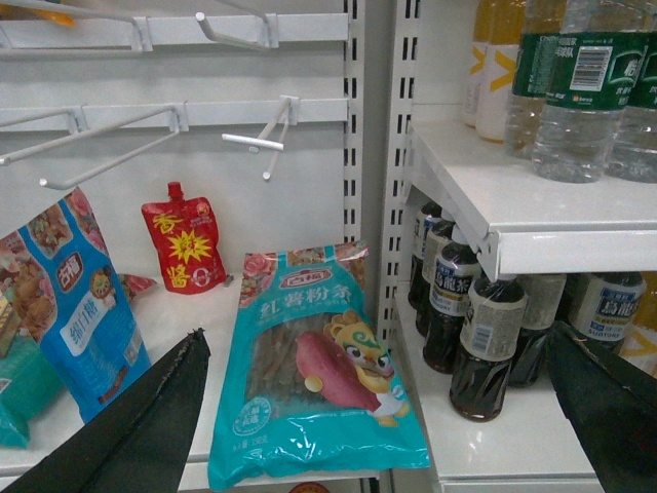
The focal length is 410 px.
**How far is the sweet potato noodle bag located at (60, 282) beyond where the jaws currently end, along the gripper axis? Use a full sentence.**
The axial distance from the jaws to the sweet potato noodle bag located at (60, 282) is 22.8 cm.

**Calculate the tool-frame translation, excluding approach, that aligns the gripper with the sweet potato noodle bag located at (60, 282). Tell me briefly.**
Go 25.4 cm left and 13.7 cm down.

